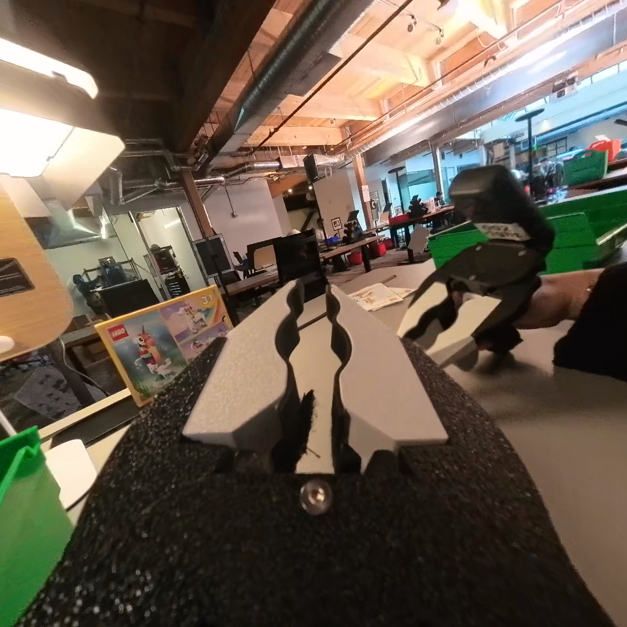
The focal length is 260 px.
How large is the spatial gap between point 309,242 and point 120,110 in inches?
132.85

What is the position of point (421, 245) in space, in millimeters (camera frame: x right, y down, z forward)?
(1818, -1149, 4417)

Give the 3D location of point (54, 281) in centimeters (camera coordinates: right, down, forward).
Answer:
(-30.3, -3.8, 30.7)

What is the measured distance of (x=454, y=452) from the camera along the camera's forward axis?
0.061 meters

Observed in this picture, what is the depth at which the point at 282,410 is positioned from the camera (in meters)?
0.071

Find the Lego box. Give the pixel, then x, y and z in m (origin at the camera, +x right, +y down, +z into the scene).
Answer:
(163,342), at (-0.247, 0.048, 0.432)

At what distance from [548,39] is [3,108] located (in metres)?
6.561

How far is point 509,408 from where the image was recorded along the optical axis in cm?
22.1

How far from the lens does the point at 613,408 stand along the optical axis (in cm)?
19.4

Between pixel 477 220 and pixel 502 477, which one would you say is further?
pixel 477 220

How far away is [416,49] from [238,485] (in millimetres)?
6540

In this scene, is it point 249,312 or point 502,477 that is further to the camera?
point 249,312

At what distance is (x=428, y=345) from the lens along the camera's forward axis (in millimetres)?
275

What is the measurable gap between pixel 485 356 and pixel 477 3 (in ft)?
17.595

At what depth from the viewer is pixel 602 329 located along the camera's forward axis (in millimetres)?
219

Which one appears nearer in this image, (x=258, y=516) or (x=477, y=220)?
(x=258, y=516)

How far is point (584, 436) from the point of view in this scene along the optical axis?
18.0 cm

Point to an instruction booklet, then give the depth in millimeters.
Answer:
(376,297), 623 millimeters

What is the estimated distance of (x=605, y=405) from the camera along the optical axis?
19.8 centimetres
